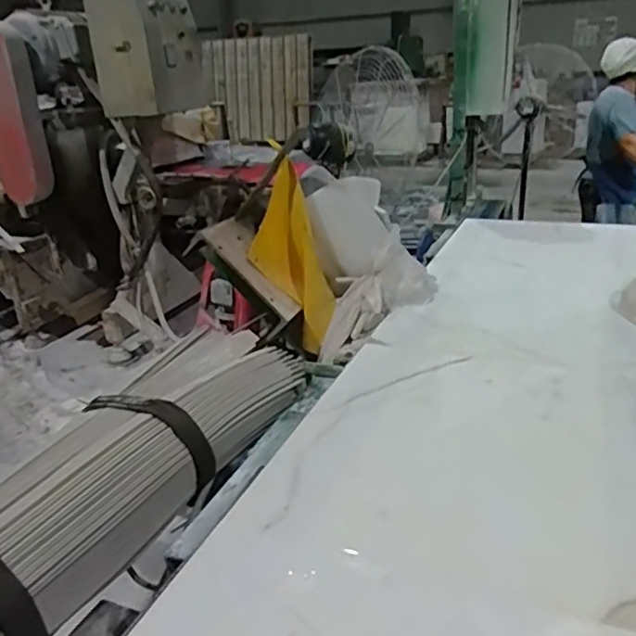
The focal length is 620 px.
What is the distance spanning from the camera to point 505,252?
1.859 meters

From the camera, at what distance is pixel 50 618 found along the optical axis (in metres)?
0.910

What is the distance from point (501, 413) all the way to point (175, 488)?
57.5 centimetres

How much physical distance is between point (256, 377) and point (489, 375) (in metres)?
0.460

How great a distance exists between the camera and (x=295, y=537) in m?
0.790

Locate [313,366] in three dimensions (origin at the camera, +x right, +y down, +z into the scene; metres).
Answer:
(-0.009, 0.107, 1.354)

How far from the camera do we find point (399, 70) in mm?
2473

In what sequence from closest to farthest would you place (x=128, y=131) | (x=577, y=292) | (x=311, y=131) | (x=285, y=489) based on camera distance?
(x=285, y=489), (x=577, y=292), (x=311, y=131), (x=128, y=131)

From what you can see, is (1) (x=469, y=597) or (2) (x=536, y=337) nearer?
(1) (x=469, y=597)

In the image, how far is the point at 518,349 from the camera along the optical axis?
1290mm

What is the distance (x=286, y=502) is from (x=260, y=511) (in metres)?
0.041

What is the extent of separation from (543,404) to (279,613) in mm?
621

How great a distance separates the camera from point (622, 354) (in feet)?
4.089

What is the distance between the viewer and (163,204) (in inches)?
112.64

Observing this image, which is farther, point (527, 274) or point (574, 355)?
point (527, 274)

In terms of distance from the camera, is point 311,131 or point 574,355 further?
point 311,131

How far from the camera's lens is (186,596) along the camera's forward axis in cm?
70.2

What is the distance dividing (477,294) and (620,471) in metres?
0.730

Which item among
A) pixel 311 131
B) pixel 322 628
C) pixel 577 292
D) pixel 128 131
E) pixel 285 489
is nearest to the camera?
pixel 322 628

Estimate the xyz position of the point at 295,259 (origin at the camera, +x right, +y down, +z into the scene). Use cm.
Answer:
(-5.6, -14.6, 152.8)

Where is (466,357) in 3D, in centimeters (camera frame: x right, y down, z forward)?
(30.5, 8.1, 126.6)

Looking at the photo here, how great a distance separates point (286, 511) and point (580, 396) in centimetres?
58.8

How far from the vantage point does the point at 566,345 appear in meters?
1.291
